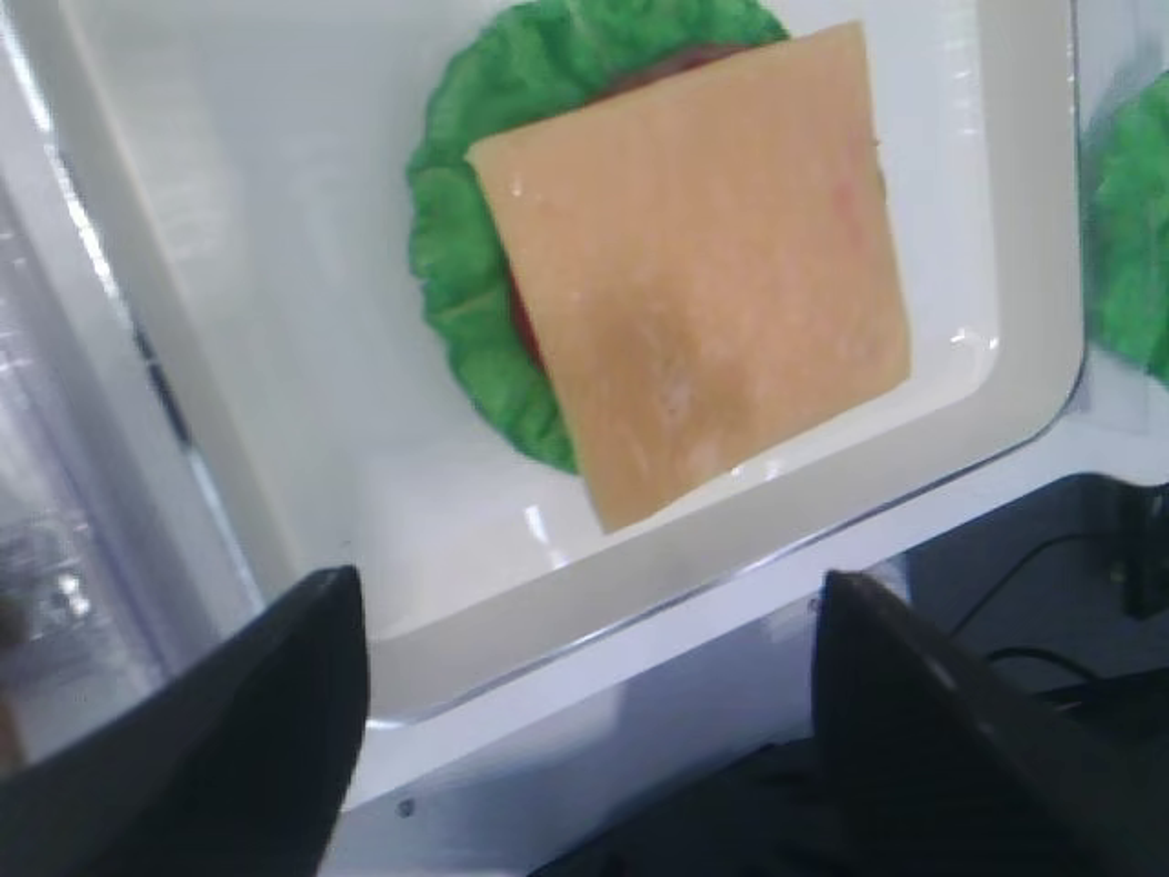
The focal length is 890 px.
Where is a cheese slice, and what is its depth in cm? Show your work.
Location: (691, 223)
Opposite edges: (660, 80), (781, 441)
Size in pixels = sqrt((781 - 660)**2 + (441 - 80)**2) = 381 px
Physical size ~ 8.4 cm
Depth = focal length * physical size / size in pixels = 890 * 8.4 / 381 = 19.6 cm
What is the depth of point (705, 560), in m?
0.251
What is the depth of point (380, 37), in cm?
19.9
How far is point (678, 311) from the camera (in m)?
0.188
